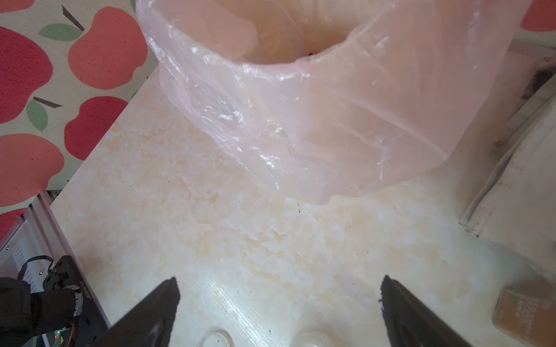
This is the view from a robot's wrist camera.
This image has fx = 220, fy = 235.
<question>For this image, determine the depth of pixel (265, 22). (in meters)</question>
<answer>about 0.248 meters</answer>
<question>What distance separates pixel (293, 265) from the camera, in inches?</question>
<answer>about 12.7 inches</answer>
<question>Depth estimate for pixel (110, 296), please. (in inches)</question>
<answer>about 15.9 inches</answer>
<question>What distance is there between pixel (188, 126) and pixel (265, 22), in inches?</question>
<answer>about 11.4 inches</answer>
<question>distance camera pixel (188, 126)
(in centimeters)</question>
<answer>about 46.5 centimeters</answer>
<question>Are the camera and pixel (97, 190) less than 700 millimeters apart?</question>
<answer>yes</answer>
